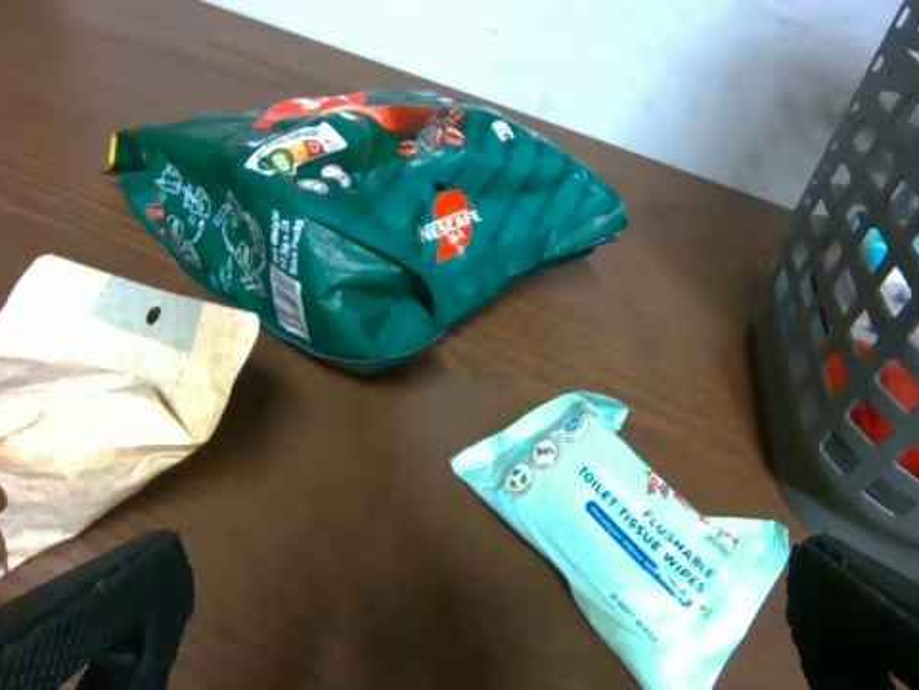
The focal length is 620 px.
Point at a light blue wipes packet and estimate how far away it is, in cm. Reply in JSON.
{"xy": [671, 572], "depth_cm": 22.0}
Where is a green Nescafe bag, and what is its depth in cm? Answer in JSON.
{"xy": [357, 209], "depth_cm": 27.5}
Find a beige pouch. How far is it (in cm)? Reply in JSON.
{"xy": [37, 422], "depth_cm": 19.2}
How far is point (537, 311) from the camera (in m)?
0.378
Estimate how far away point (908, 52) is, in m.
0.292
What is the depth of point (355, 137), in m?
0.287
